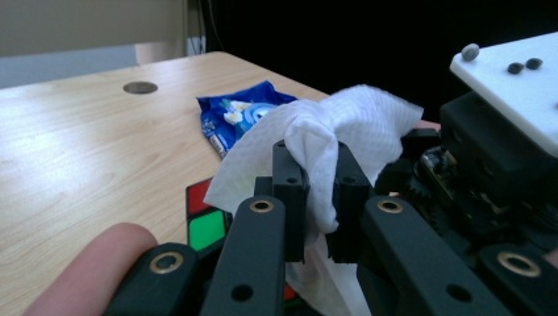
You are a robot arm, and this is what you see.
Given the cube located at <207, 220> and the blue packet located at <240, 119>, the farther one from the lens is the blue packet.
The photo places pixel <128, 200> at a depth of 0.254 m.
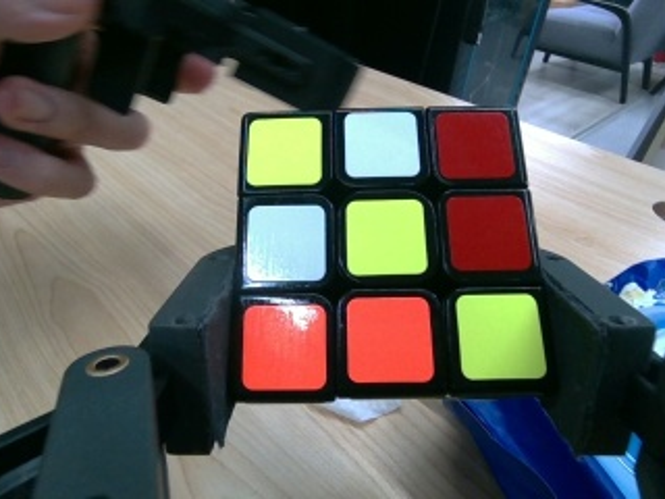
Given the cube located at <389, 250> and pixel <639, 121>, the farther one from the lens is pixel <639, 121>.
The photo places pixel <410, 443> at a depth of 0.184 m.
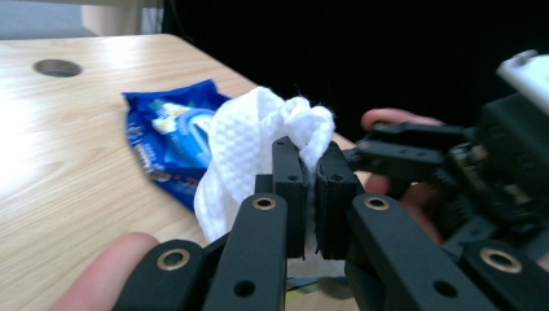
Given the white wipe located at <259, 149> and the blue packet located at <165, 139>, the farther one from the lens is the blue packet.
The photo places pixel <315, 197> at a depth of 0.086 m.
